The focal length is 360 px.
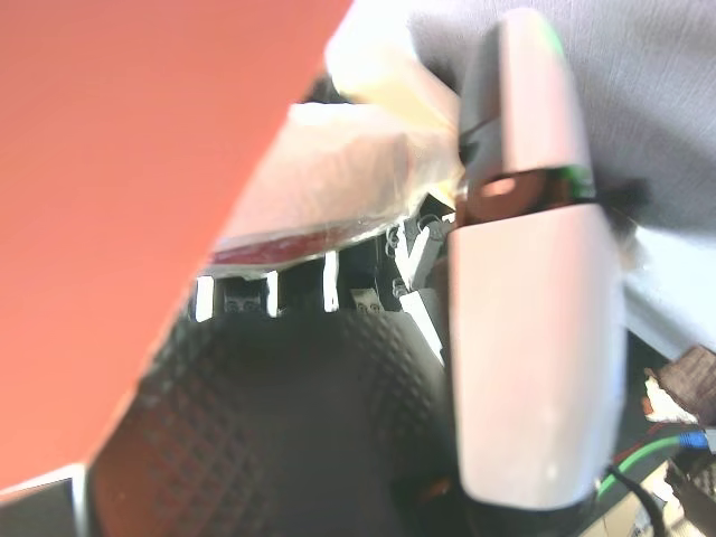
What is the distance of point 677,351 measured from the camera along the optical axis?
383 mm

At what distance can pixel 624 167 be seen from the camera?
0.148 metres

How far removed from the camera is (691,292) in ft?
0.732

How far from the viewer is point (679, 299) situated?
24.9 cm

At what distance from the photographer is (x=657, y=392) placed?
12.77 inches
